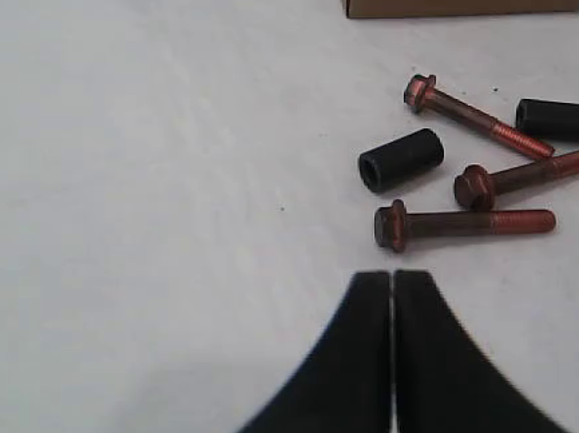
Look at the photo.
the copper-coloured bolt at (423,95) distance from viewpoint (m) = 0.306
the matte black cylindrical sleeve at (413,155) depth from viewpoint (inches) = 10.8
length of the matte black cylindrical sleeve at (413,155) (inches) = 1.5
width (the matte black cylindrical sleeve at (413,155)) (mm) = 17
